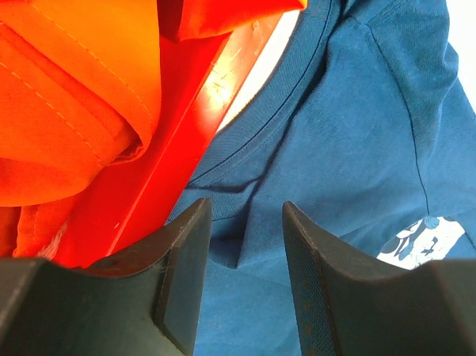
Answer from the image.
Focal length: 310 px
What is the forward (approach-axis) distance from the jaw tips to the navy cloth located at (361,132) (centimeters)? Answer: 8.3 centimetres
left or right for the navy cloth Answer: Right
